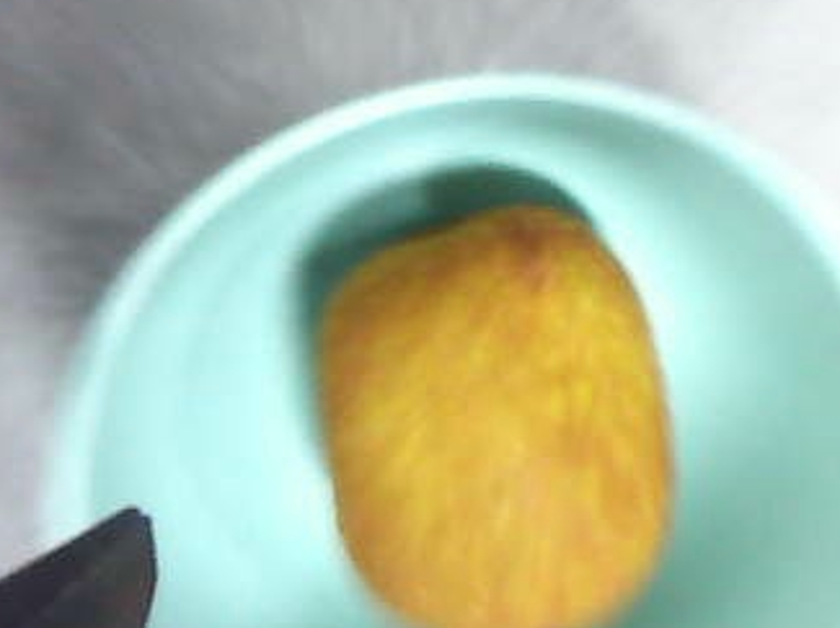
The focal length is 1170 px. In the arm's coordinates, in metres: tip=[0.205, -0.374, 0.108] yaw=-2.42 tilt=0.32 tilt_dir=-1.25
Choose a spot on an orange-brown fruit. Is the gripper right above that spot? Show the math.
Orange-brown fruit: pixel (497, 419)
Going straight down, the gripper lands at: (535, 437)
Error right in the picture ≈ -0.005 m
Error up in the picture ≈ 0.003 m
Picture right, in the arm's axes = (cos(yaw), sin(yaw)) = (cos(-2.42), sin(-2.42)) = (-0.751, -0.661)
Picture up, in the arm's axes = (-sin(yaw), cos(yaw)) = (0.661, -0.751)
Move = error right × picture right + error up × picture up = -0.005 × (-0.751, -0.661) + 0.003 × (0.661, -0.751) = (0.006, 0.001) m
Goal = tip + move = (0.205, -0.374) + (0.006, 0.001) = (0.211, -0.373) m
Length of the move = √(0.006² + 0.001²) = 0.006 m
Lined up (within 0.02 m)? 0.006 < 0.02, so yes
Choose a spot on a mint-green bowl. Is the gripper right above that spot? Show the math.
Mint-green bowl: pixel (810, 404)
Going straight down, the gripper lands at: (535, 437)
Error right in the picture ≈ 0.045 m
Error up in the picture ≈ 0.002 m
Picture right, in the arm's axes = (cos(yaw), sin(yaw)) = (cos(-2.42), sin(-2.42)) = (-0.751, -0.661)
Picture up, in the arm's axes = (-sin(yaw), cos(yaw)) = (0.661, -0.751)
Move = error right × picture right + error up × picture up = 0.045 × (-0.751, -0.661) + 0.002 × (0.661, -0.751) = (-0.032, -0.031) m
Goal = tip + move = (0.205, -0.374) + (-0.032, -0.031) = (0.173, -0.405) m
Length of the move = √((-0.032)² + (-0.031)²) = 0.045 m
Lined up (within 0.02 m)? 0.045 ≥ 0.02, so no
